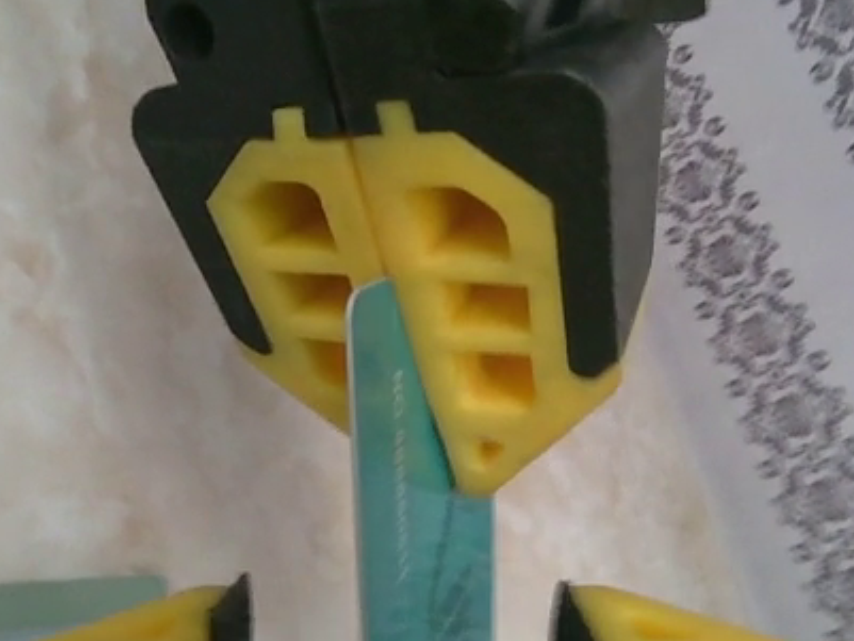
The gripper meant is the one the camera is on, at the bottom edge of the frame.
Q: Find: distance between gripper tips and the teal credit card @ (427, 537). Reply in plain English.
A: Something like 0.016 m.
